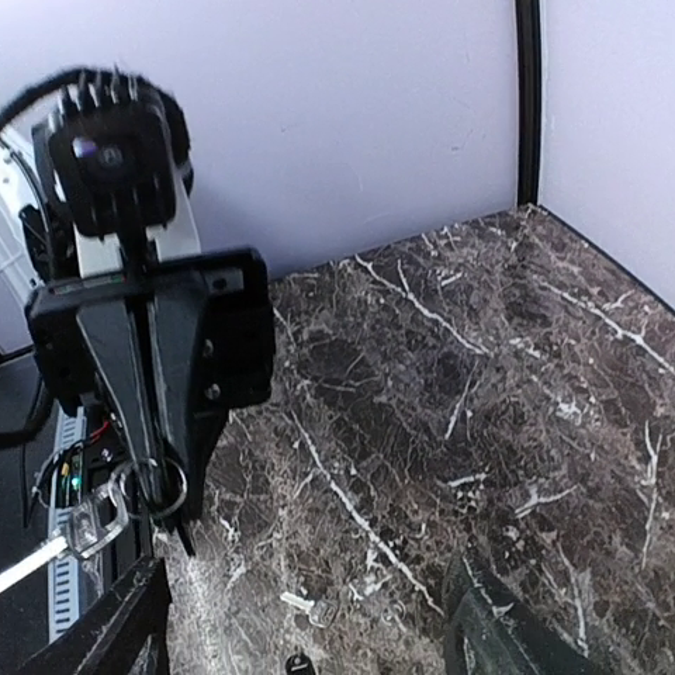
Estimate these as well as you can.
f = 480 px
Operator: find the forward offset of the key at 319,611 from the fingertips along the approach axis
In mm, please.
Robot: 171 millimeters
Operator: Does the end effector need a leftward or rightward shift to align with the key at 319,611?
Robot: Right
